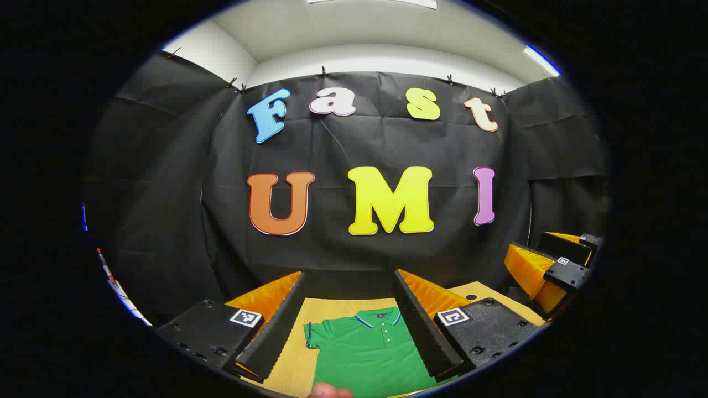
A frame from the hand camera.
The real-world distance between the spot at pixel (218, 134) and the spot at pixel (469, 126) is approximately 1.316 meters.
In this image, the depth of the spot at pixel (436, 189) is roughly 0.662 meters.
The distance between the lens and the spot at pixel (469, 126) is 0.690 meters.
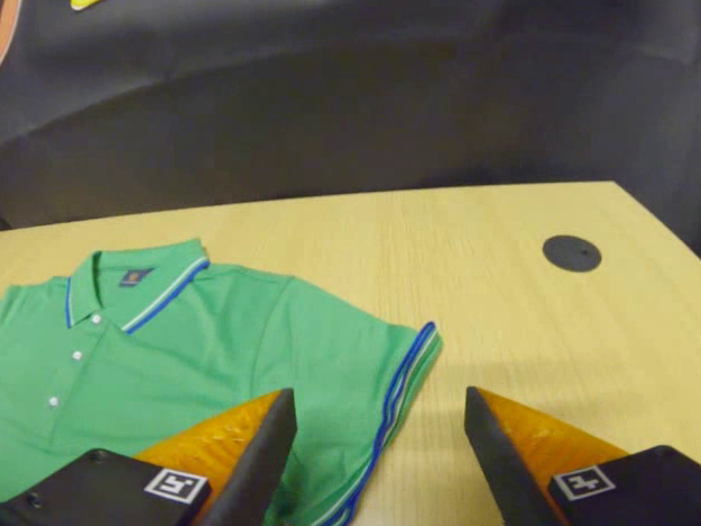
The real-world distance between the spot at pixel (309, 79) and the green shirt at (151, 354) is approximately 0.314 meters.
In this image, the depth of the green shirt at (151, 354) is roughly 0.229 meters.
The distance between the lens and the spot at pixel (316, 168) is 0.392 meters.
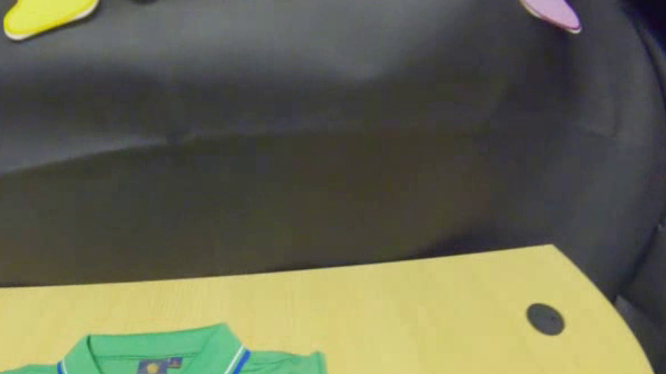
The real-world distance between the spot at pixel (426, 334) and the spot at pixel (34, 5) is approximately 0.544 meters.
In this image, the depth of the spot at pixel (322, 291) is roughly 0.384 meters.
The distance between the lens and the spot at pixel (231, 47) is 0.304 meters.
